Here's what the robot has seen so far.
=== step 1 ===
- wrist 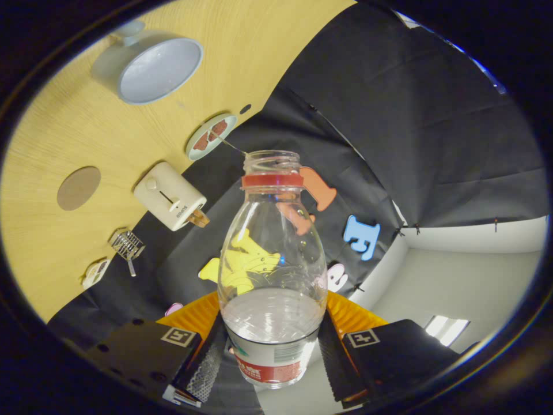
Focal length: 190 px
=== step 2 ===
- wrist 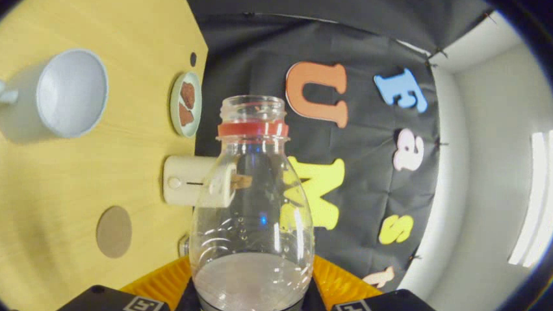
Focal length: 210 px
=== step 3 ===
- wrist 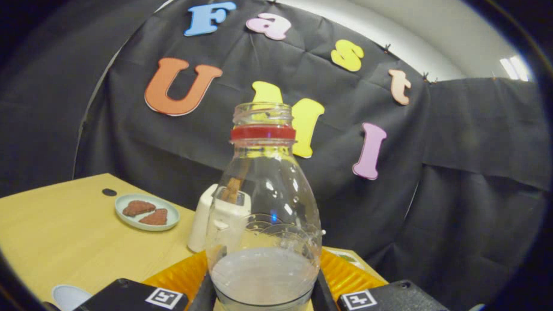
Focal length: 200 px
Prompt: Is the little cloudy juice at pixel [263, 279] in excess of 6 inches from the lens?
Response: no

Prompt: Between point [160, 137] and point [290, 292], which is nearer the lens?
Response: point [290, 292]

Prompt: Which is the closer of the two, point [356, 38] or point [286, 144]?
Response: point [286, 144]

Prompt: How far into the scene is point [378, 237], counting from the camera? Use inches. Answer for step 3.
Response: approx. 35.7 inches

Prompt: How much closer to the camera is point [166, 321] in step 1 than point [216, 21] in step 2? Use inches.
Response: 28.4 inches

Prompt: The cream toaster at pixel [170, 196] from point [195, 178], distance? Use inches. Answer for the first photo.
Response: approx. 14.9 inches

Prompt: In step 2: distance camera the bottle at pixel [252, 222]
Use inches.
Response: approx. 3.1 inches

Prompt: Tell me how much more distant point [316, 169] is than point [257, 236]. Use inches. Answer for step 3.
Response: approx. 29.9 inches

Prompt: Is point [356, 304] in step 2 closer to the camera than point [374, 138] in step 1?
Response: yes

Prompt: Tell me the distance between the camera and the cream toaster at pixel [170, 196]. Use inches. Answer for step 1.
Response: approx. 15.4 inches

